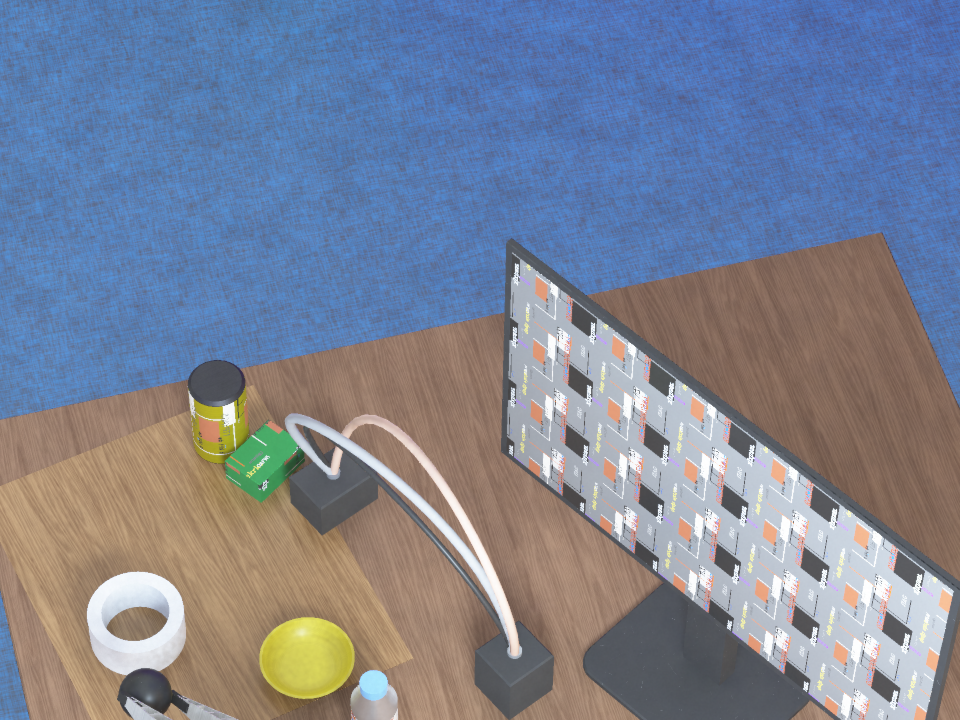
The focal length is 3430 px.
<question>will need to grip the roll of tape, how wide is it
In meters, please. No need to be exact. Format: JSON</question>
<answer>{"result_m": 0.1}</answer>
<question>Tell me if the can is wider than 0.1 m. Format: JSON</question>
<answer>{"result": false}</answer>
